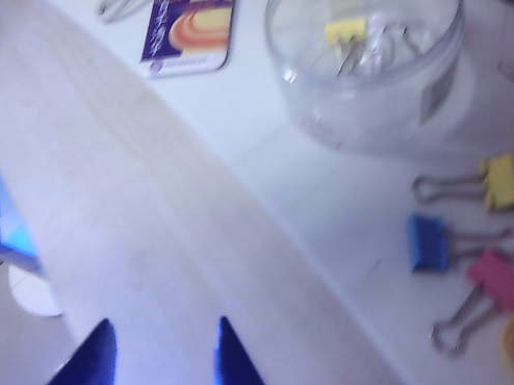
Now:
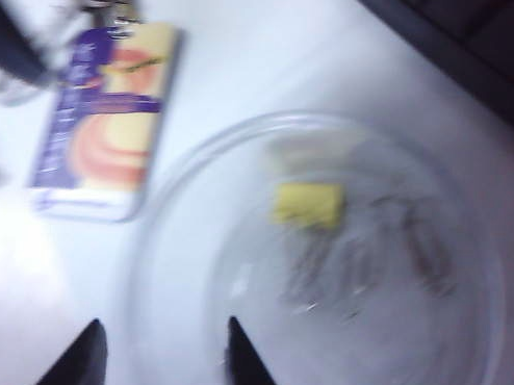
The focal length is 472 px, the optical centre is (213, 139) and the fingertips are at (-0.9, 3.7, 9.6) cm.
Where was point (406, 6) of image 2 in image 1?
out of view
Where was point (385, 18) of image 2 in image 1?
out of view
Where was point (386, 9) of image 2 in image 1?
out of view
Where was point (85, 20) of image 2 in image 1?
out of view
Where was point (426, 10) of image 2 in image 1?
out of view
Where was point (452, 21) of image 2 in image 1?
out of view
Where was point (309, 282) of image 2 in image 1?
[351, 68]
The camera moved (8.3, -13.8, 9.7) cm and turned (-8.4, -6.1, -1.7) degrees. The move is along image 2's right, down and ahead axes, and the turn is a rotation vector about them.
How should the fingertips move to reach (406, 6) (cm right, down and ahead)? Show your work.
Match in image 1: out of view, so can't triangulate
Depth ≈ 19.8 cm
Right of the camera = (x - centre x) · depth / focal length = (406 - 213) · 19.8 / 472 = 8.1 cm
Down from the camera = (y - centre y) · depth / focal length = (6 - 139) · 19.8 / 472 = -5.6 cm
Offset = (right, down, depth) - fingertips = (8.1, -5.6, 19.8) - (-0.9, 3.7, 9.6) = (9.0, -9.3, 10.2) cm
Between the fingers? no
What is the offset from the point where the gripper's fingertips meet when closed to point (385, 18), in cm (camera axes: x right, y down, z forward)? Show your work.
Match in image 1: out of view, so can't triangulate
Depth ≈ 20.7 cm
Right of the camera = (x - centre x) · depth / focal length = (385 - 213) · 20.7 / 472 = 7.5 cm
Down from the camera = (y - centre y) · depth / focal length = (18 - 139) · 20.7 / 472 = -5.3 cm
Offset = (right, down, depth) - fingertips = (7.5, -5.3, 20.7) - (-0.9, 3.7, 9.6) = (8.4, -9.0, 11.1) cm
Between the fingers? no
